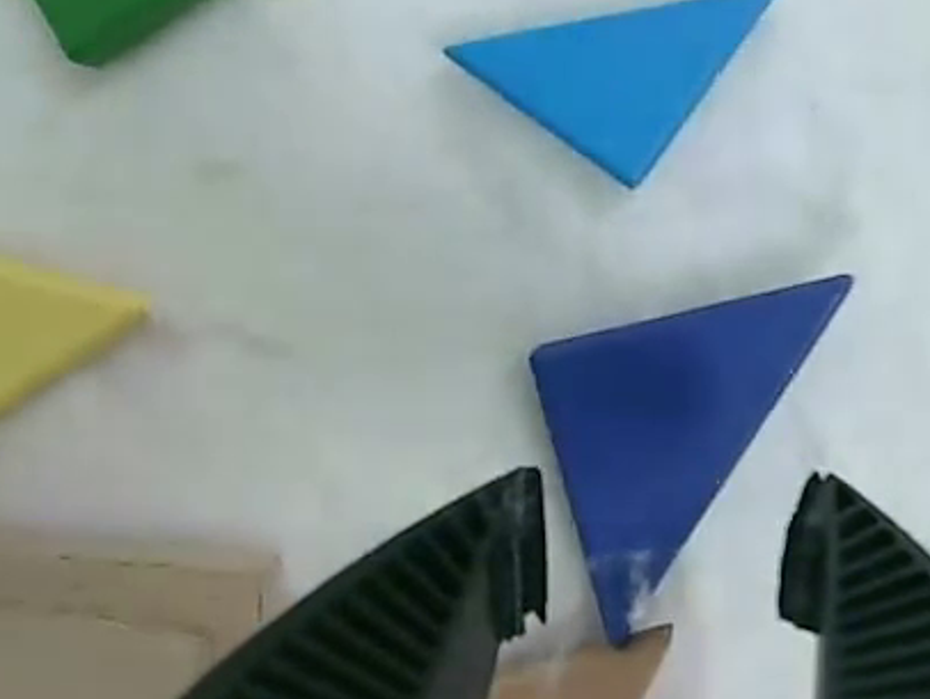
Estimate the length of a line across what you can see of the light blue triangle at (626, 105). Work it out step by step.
Actual span ≈ 2.6 cm
Edge pixels: (609, 15), (641, 182)
Span in pixels = √((641 - 609)² + (182 - 15)²) = 170 px
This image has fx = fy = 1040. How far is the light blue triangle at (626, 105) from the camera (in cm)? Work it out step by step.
Depth = focal length · actual span / span in pixels = 1040 · 2.6 / 170 = 15.9 cm
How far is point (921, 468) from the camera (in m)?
0.167
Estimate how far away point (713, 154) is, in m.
0.166
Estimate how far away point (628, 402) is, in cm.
17.2
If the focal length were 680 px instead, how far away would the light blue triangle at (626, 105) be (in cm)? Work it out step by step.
Depth = focal length · actual span / span in pixels = 680 · 2.6 / 170 = 10.4 cm
